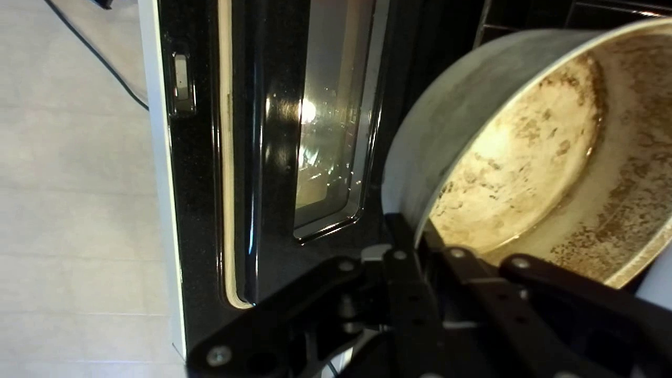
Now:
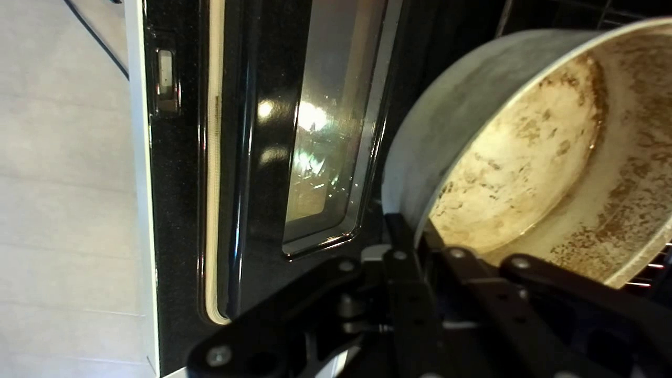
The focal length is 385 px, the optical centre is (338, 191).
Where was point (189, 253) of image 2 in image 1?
[208, 243]
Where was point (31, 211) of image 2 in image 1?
[33, 220]
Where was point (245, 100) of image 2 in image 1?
[254, 96]
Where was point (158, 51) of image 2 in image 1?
[174, 56]
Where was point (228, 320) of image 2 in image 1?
[247, 305]
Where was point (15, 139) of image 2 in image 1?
[12, 150]
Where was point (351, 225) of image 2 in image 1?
[354, 208]
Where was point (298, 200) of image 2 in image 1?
[303, 188]
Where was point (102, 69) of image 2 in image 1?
[95, 75]
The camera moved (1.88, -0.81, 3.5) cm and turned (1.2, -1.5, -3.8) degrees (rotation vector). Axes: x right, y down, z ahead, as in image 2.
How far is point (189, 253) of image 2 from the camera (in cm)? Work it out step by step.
Match in image 1: (208, 243)
Lens distortion: small
Corrected for the turn = (208, 243) rotated by (-1.2, 1.5, 3.8) degrees = (215, 242)
Disparity in x = 215 − 189 = 26 px
Pixels from centre = 215 − 338 = -123 px
Depth = (focal length × move right − pixels from centre × move ahead) ÷ disparity = (385 × 1.88 − (-123) × 3.5) ÷ 26 = (723.8 − (-430.5)) ÷ 26 = 1154.3 ÷ 26 = 44.4 cm
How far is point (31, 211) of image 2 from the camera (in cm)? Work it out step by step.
Match in image 1: (33, 220)
Lens distortion: small
Corrected for the turn = (33, 220) rotated by (-1.2, 1.5, 3.8) degrees = (47, 208)
Disparity in x = 47 − 31 = 16 px
Pixels from centre = 47 − 338 = -291 px
Depth = (focal length × move right − pixels from centre × move ahead) ÷ disparity = (385 × 1.88 − (-291) × 3.5) ÷ 16 = (723.8 − (-1018.5)) ÷ 16 = 1742.3 ÷ 16 = 108.9 cm
